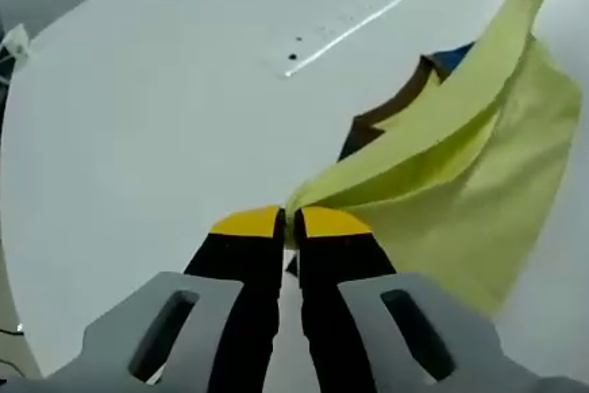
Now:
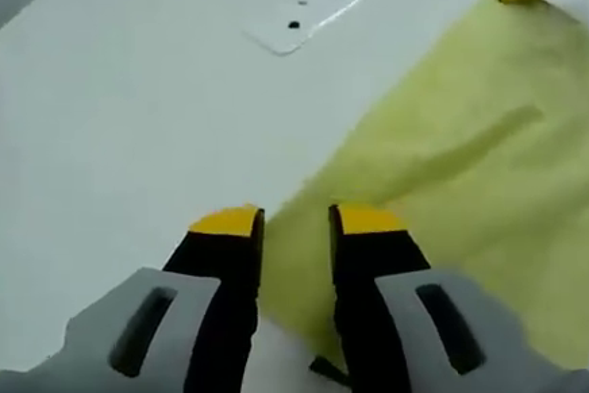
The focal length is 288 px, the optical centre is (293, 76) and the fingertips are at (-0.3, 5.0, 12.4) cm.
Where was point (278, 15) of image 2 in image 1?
[282, 47]
